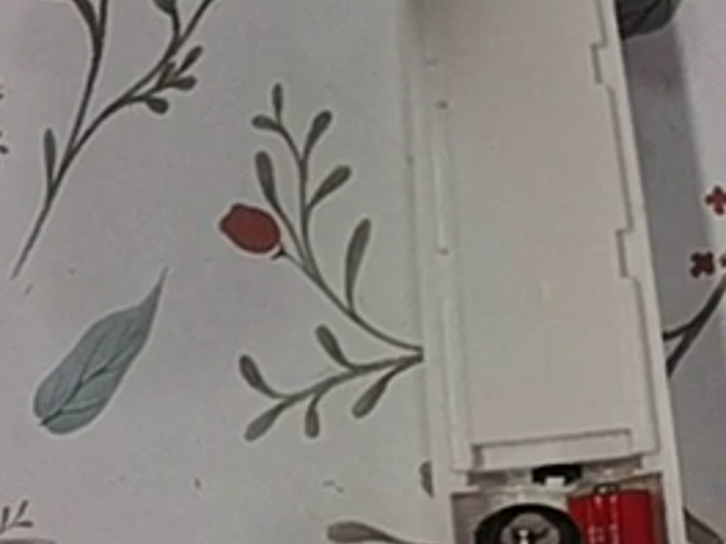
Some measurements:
<question>What's the range from the camera to pixel [67, 366]? Use millimeters. A rough figure will do. Don't use digits.</question>
<answer>One hundred forty-nine millimetres.</answer>
<question>What's the distance between pixel [617, 306] and pixel [251, 12]? Use millimeters. A rough figure will do. Don't use digits.</question>
<answer>Eighty-eight millimetres.</answer>
<question>From pixel [67, 366], how far is pixel [680, 405]? Use millimeters. A rough figure will do. Don't use digits.</question>
<answer>Ninety-five millimetres.</answer>
<question>Depth of pixel [680, 405] from the viewer? Use millimeters. A rough figure will do. Don't use digits.</question>
<answer>One hundred twenty-six millimetres.</answer>
<question>For this image, is the camera closer to pixel [193, 138] or not, when compared with pixel [435, 94]?</question>
<answer>No.</answer>
<question>Distance of pixel [617, 306] from the lens? Use millimeters. A rough figure will do. Don't use digits.</question>
<answer>One hundred eight millimetres.</answer>
<question>What's the distance to pixel [251, 12] from the camera position? Use millimeters. A rough figure will do. Don't use digits.</question>
<answer>One hundred sixty-one millimetres.</answer>
<question>Estimate the true distance between pixel [435, 94] and pixel [193, 138]. Use millimeters. A rough figure will do. Don't use digits.</question>
<answer>Fifty-one millimetres.</answer>
